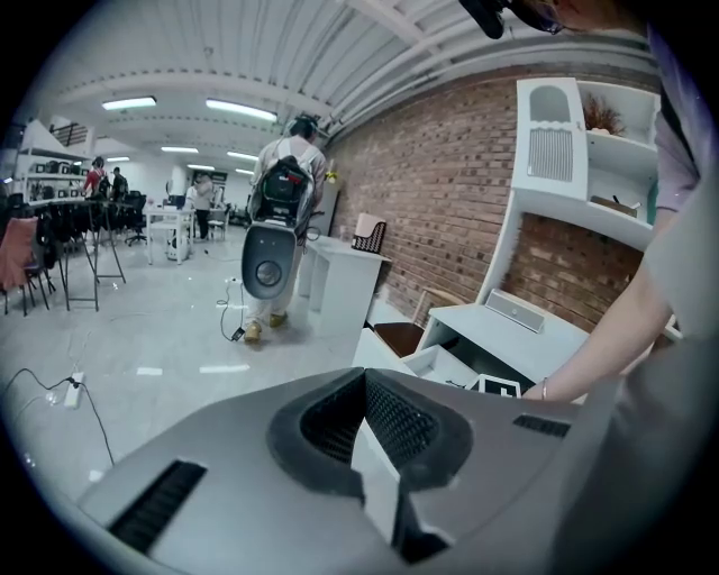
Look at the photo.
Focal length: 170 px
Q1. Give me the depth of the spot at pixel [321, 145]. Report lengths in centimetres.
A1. 281.4 cm.

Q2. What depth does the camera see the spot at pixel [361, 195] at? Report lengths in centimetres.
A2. 187.5 cm.

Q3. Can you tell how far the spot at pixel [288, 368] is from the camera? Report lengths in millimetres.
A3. 982 mm.

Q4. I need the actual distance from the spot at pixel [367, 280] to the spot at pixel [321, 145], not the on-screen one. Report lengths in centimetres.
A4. 324.3 cm.

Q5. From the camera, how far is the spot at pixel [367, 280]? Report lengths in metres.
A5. 1.395 m.

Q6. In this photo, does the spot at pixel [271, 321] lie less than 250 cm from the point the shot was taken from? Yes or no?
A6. Yes.

